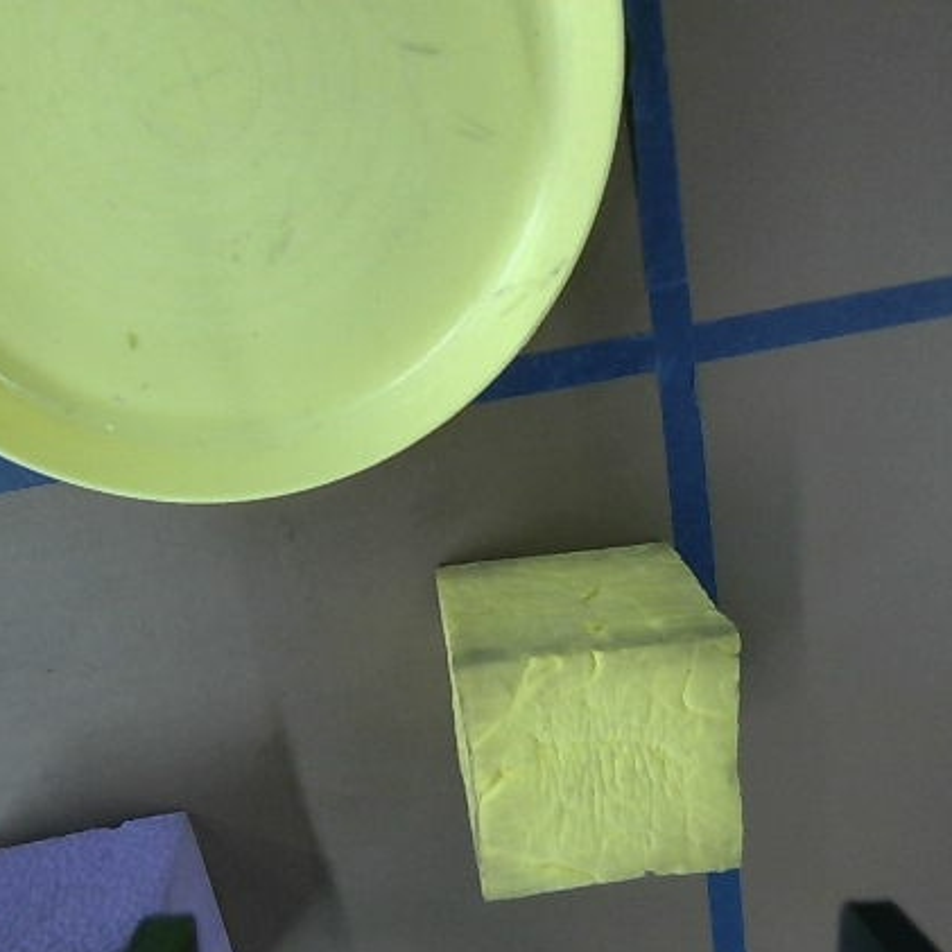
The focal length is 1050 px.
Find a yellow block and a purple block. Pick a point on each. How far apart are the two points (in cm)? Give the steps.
Yellow block: at (595, 656), depth ≈ 21.9 cm
Purple block: at (44, 916), depth ≈ 25.5 cm
Offset across the image ≈ 14.6 cm
Depth offset = 25.5 - 21.9 = 3.6 cm
Total distance = sqrt(offset across the image^2 + depth offset^2) = sqrt(14.6^2 + 3.6^2) = 15.0 cm
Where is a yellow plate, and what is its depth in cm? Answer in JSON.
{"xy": [188, 249], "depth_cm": 24.3}
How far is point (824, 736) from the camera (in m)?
0.30
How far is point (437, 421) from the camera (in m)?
0.24
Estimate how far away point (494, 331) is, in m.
0.24
